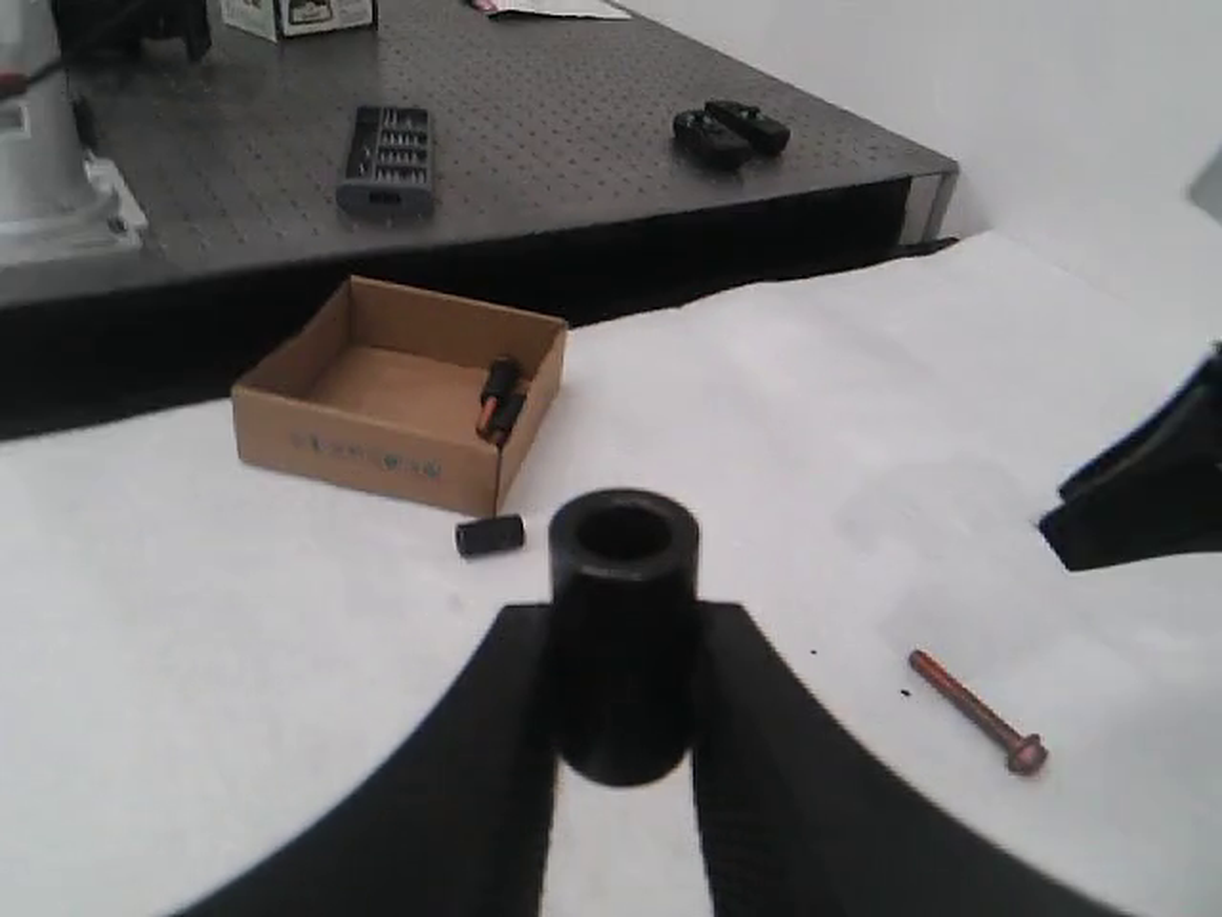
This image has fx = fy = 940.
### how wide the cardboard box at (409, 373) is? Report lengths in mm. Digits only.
153

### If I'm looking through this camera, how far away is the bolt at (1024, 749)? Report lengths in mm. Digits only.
399

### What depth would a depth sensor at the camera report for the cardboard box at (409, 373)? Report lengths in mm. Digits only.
595

